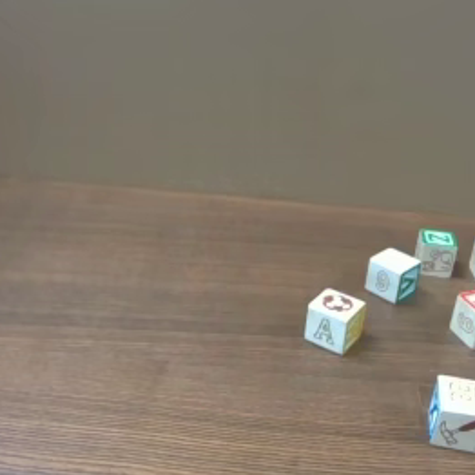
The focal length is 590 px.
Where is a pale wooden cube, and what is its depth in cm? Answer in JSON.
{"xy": [459, 416], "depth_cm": 32.4}
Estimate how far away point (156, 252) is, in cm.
51.2
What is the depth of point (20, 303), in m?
0.425
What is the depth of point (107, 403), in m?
0.345
